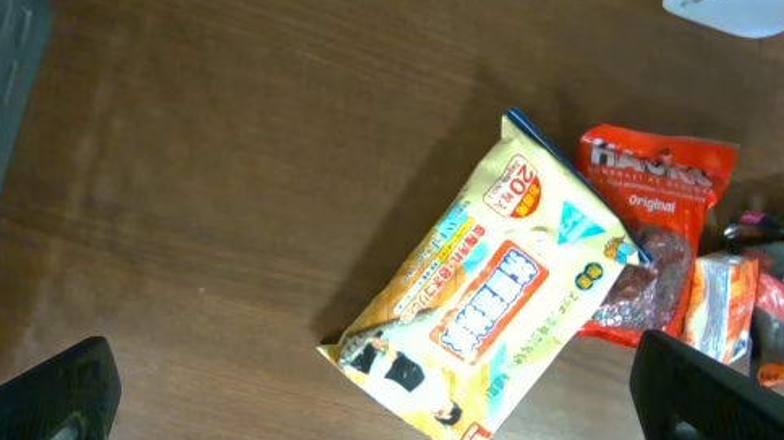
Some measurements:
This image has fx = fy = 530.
If someone wants to set a spoon beside the packet @ (454,340) on the same side as the gripper, which side, left or right, in the camera's view should they use? Answer: left
If the gripper must move toward the packet @ (454,340), should it shift right or left in this view? Answer: right
